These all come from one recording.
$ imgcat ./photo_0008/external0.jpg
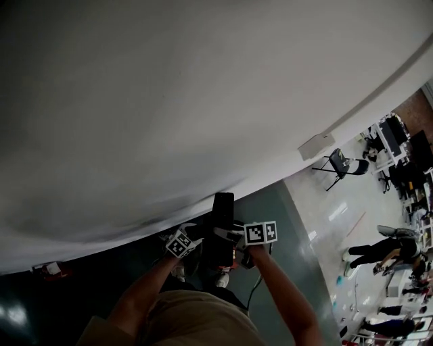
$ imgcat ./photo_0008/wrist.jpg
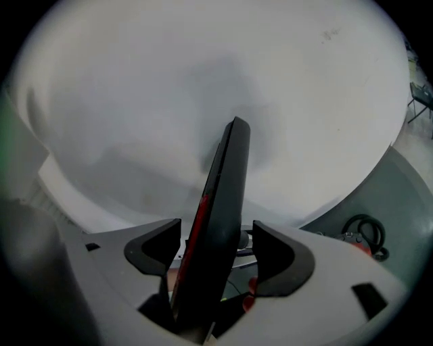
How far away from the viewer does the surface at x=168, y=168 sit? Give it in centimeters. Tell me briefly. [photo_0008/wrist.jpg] Its depth is about 17.2 cm.
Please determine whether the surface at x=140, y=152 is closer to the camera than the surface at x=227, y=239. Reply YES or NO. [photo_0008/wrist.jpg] NO
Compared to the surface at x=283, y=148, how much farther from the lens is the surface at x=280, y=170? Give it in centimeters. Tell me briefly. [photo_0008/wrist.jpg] About 3.2 cm.
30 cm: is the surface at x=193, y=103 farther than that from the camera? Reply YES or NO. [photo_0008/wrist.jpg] NO
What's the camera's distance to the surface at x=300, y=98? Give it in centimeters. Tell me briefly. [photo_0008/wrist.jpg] I'd say 10.4 cm.
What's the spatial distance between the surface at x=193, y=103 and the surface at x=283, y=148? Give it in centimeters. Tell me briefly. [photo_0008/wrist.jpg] Looks like 15.8 cm.
